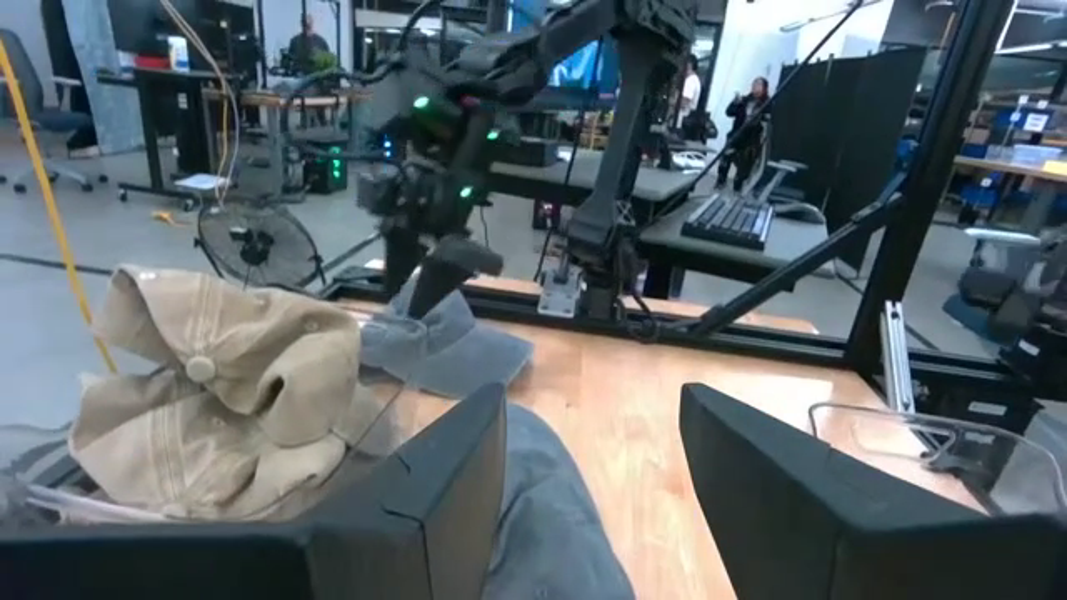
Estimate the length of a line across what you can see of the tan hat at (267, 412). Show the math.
True size ~ 16.2 cm
Edges: (116, 376), (363, 435)
Apparent size = sqrt((363 - 116)**2 + (435 - 376)**2) = 254 px
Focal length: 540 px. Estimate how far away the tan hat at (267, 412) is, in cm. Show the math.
Distance from the camera = focal length * true size / apparent size = 540 * 16.2 / 254 = 34.4 cm
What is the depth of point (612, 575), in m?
0.327
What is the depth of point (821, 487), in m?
0.063
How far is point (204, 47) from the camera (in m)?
3.679
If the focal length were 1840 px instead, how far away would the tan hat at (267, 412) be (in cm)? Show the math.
Distance from the camera = focal length * true size / apparent size = 1840 * 16.2 / 254 = 117.4 cm
